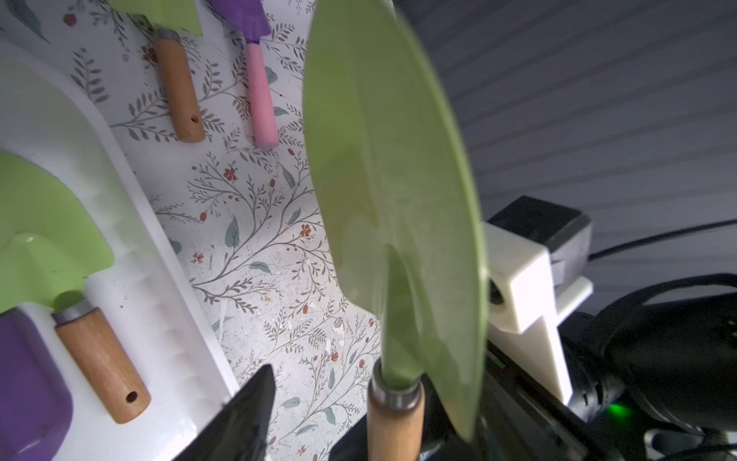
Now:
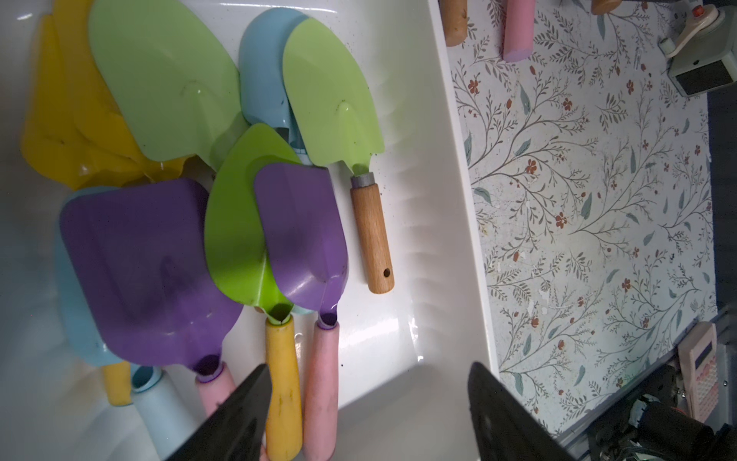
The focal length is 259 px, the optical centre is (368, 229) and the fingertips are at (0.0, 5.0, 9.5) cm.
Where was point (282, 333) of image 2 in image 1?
out of view
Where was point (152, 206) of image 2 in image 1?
out of view
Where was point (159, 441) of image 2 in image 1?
out of view
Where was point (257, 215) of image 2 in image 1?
out of view
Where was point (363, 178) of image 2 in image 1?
[70, 311]
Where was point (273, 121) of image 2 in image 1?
out of view
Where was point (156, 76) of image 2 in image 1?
out of view
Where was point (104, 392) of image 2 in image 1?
out of view
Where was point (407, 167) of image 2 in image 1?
[146, 273]
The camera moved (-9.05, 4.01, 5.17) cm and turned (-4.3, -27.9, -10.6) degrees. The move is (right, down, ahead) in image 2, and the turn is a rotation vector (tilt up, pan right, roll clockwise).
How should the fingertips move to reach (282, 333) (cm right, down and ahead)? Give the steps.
Same point in image 1: out of view, so can't triangulate
Estimated depth ≈ 15.4 cm
Right of the camera ≈ -5.1 cm
Down from the camera ≈ 5.8 cm
Offset = (right, down, depth) − fingertips = (-5.1, 5.8, 15.4) − (0.0, 5.0, 9.5) = (-5.1, 0.8, 5.9) cm
Is that point where the fingertips would close? no
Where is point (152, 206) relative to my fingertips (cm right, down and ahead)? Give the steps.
Same point in image 1: out of view, so can't triangulate
Estimated depth ≈ 13.1 cm
Right of the camera = (x − centre x) × depth ÷ focal length = (152 − 368) × 13.1 ÷ 259 = -10.9 cm
Down from the camera = (y − centre y) × depth ÷ focal length = (206 − 229) × 13.1 ÷ 259 = -1.2 cm
Offset = (right, down, depth) − fingertips = (-10.9, -1.2, 13.1) − (0.0, 5.0, 9.5) = (-10.9, -6.2, 3.6) cm
Is that point where the fingertips would close? no
